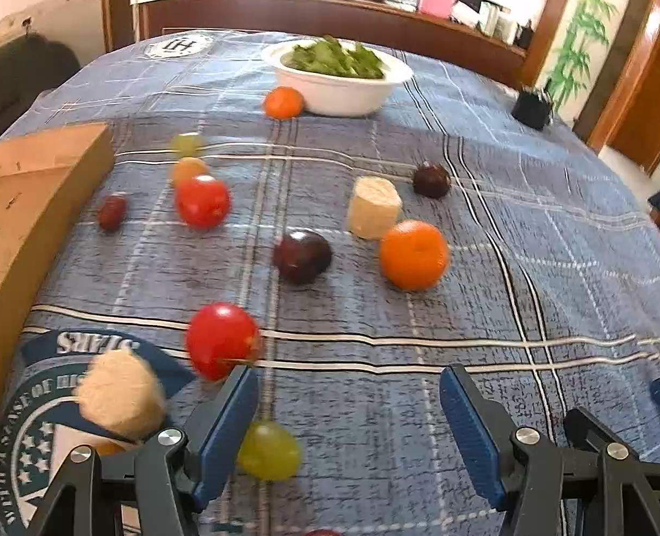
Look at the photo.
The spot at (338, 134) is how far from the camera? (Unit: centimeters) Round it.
27 cm
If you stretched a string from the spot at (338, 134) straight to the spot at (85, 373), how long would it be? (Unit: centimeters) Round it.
26 cm
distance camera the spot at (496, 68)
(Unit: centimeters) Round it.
61 cm
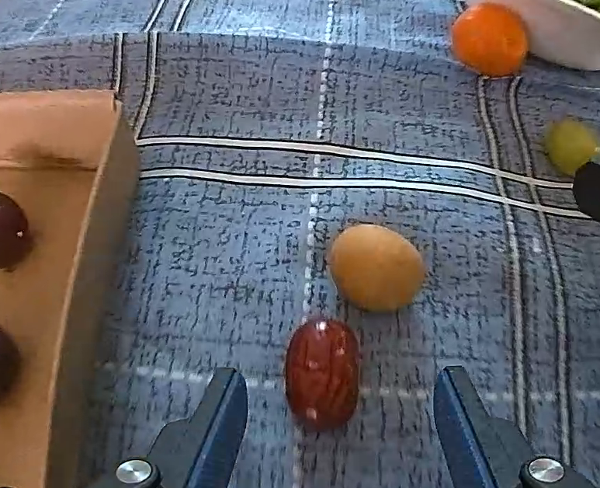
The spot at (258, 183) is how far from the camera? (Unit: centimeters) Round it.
17 cm
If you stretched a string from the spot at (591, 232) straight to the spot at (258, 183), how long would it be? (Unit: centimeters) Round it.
13 cm
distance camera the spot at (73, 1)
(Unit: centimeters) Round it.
22 cm
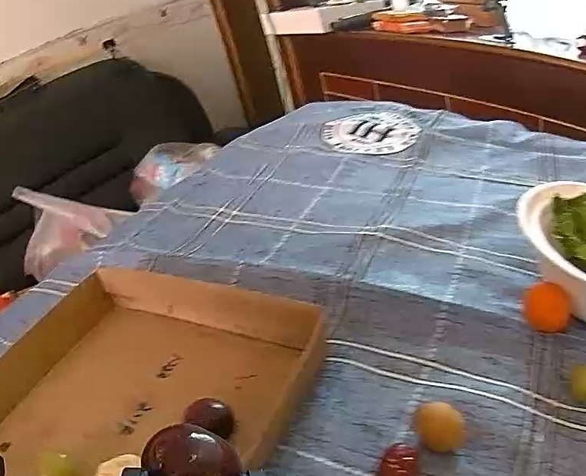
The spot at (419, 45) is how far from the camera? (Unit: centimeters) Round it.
86 cm
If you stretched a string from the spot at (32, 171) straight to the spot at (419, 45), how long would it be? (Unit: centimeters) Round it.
93 cm
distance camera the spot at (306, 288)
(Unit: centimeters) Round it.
34 cm
